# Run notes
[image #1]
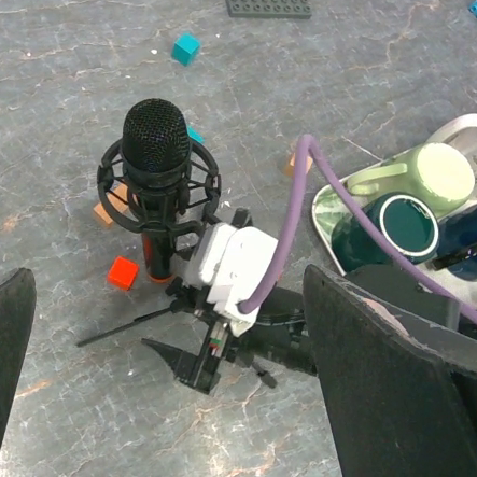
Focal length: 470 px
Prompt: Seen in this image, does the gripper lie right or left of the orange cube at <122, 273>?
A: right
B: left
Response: A

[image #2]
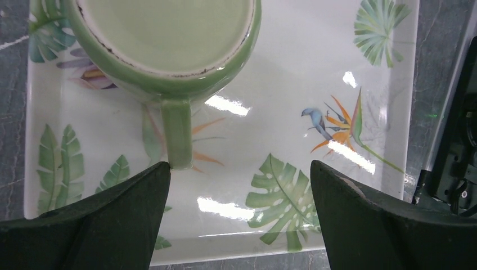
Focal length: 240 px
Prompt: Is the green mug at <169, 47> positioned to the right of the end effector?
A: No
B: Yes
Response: A

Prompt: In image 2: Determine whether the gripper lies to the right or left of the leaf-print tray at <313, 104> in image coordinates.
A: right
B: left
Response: B

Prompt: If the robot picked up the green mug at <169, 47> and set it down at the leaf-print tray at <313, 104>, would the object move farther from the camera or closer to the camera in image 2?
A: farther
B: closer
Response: A

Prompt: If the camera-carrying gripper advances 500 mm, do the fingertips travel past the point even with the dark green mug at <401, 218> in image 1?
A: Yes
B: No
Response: A

